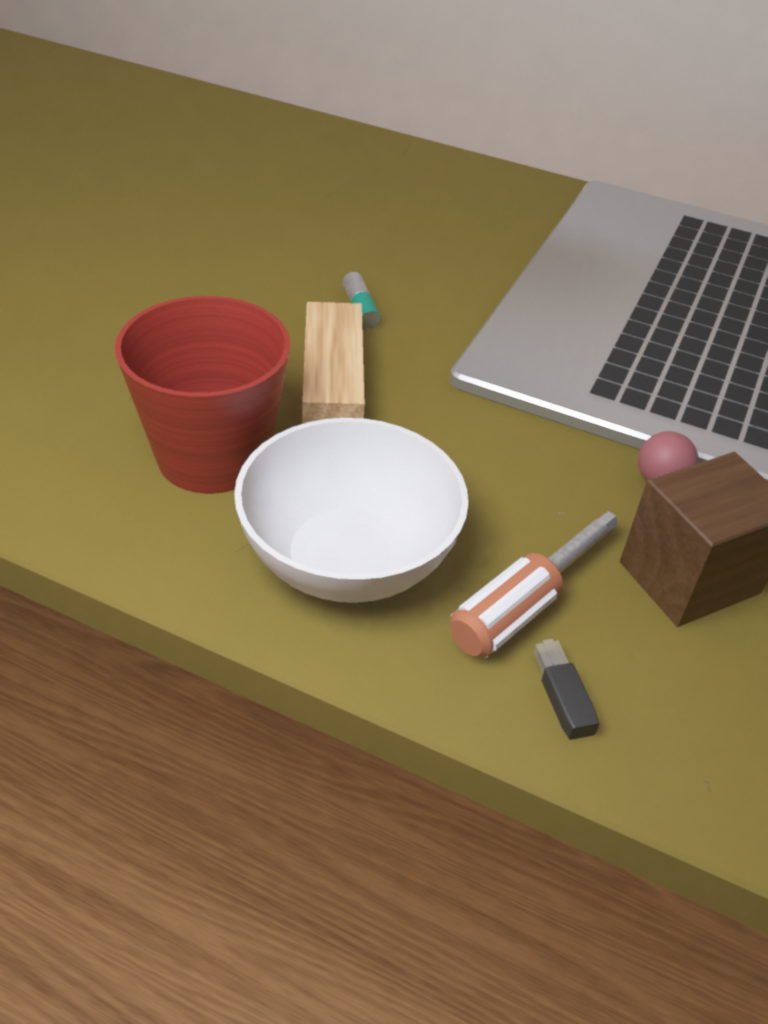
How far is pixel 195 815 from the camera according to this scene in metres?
1.20

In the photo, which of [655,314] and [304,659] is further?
[655,314]

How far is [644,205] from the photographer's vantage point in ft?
2.58

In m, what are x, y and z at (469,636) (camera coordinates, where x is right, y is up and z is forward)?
(0.040, -0.058, 0.456)

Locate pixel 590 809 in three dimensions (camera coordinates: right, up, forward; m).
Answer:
(0.088, -0.126, 0.414)

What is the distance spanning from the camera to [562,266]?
711 mm

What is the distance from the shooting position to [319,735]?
129.4cm

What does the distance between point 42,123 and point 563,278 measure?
0.49 metres

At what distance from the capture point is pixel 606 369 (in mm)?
621

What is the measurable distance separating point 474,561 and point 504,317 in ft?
0.71

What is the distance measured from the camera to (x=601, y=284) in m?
0.70

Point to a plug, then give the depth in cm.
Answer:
[566, 691], 44.3 cm

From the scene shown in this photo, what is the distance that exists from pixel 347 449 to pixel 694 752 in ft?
0.75

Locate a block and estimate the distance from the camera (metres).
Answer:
[333, 362], 0.580 metres

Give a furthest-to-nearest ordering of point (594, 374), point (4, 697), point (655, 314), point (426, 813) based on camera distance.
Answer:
point (4, 697) → point (426, 813) → point (655, 314) → point (594, 374)

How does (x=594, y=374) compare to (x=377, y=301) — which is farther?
(x=377, y=301)

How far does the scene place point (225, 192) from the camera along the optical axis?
785 mm

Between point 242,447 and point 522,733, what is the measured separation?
0.675 feet

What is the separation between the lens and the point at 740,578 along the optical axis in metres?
0.48
